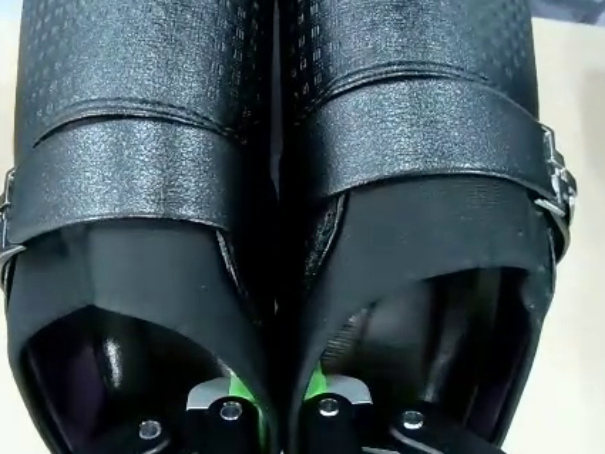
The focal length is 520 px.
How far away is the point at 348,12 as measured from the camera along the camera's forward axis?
0.111 meters

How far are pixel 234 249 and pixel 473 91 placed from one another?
60 mm

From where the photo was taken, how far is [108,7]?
0.101 m

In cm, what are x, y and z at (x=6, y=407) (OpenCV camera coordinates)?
(-21.7, 13.6, 32.2)

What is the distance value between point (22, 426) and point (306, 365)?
32.5 cm

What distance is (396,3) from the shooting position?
4.25 inches

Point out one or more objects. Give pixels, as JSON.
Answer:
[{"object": "shoes", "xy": [274, 131]}]

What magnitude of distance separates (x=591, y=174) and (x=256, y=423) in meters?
0.344

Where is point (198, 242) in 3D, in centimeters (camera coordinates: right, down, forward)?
(-2.0, 0.3, 9.8)

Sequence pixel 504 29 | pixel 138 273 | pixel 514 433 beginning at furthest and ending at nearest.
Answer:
pixel 514 433
pixel 504 29
pixel 138 273

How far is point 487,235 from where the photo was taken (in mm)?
95

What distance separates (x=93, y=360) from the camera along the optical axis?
0.123 m

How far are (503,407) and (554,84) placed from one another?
0.303 metres

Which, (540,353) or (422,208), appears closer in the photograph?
(422,208)

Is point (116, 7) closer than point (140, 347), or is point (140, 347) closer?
point (116, 7)

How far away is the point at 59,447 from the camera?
115 millimetres

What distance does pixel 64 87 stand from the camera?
100mm

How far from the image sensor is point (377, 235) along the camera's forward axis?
0.098m
